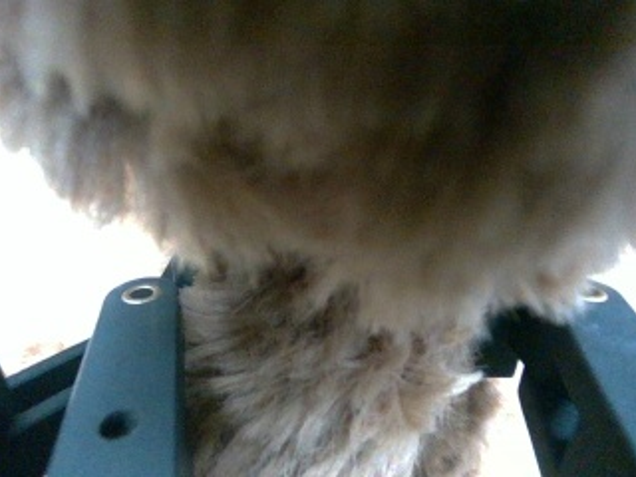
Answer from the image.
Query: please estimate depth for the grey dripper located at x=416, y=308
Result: I don't see any grey dripper in this image.
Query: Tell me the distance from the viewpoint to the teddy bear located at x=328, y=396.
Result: Roughly 70 millimeters.
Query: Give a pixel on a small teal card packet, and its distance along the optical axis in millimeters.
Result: I can't spot any small teal card packet.
